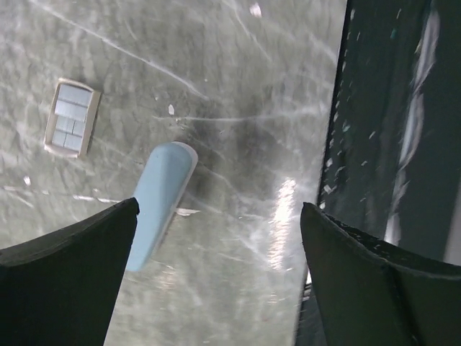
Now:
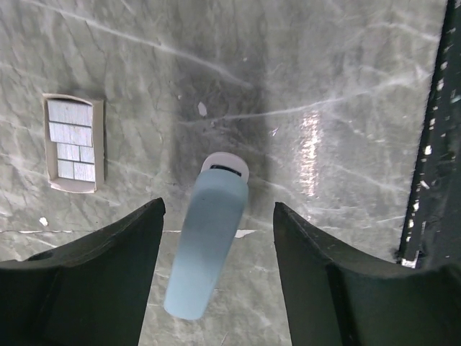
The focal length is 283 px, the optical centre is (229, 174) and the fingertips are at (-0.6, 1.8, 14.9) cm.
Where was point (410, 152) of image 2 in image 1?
[316, 162]
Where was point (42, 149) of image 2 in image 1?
[45, 121]
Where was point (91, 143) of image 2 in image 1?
[84, 120]
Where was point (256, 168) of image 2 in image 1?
[204, 159]
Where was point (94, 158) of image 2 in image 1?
[84, 132]
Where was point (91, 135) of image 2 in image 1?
[86, 114]
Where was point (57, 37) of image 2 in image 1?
[79, 46]
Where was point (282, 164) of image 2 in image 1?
[223, 159]
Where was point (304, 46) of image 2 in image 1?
[246, 78]
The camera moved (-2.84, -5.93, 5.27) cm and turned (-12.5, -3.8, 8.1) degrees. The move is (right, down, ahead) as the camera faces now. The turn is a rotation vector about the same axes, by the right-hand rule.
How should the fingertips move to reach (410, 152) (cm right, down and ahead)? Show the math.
Same point in image 1: (316, 162)
Lens distortion: small
Corrected for the turn = (316, 162) rotated by (12.5, 3.8, -8.1) degrees = (334, 83)
Parallax in x = 334 - 410 = -76 px
Pixels from centre = 334 - 229 = 105 px
Depth = (focal length * move right - pixels from centre * move ahead) / parallax = (283 * (-2.84) - 105 * 5.27) / (-76) = (-803.72 - 553.35) / (-76) = -1357.07 / (-76) = 17.9 cm
Right of the camera: about 11.6 cm
Down from the camera: about -1.4 cm
From the fingertips = (right, down, depth) - fingertips = (11.6, -1.4, 17.9) - (-0.6, 1.8, 14.9) = (12.2, -3.2, 3.0) cm
Would the fingertips close on that exact spot? no
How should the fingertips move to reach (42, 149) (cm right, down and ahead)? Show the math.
Same point in image 1: (45, 121)
Lens distortion: small
Corrected for the turn = (45, 121) rotated by (12.5, 3.8, -8.1) degrees = (51, 84)
Parallax in y = 84 - 149 = -65 px
Pixels from centre = 84 - 174 = -90 px
Depth = (focal length * move down - pixels from centre * move ahead) / parallax = (283 * (-5.93) - (-90) * 5.27) / (-65) = (-1678.19 - (-474.3)) / (-65) = -1203.89 / (-65) = 18.5 cm
Right of the camera = (x - centre x) * depth / focal length = (42 - 229) * 18.5 / 283 = -12.2 cm
Down from the camera = (y - centre y) * depth / focal length = (149 - 174) * 18.5 / 283 = -1.6 cm
From the fingertips = (right, down, depth) - fingertips = (-12.2, -1.6, 18.5) - (-0.6, 1.8, 14.9) = (-11.6, -3.4, 3.6) cm
Would the fingertips close on that exact spot? no
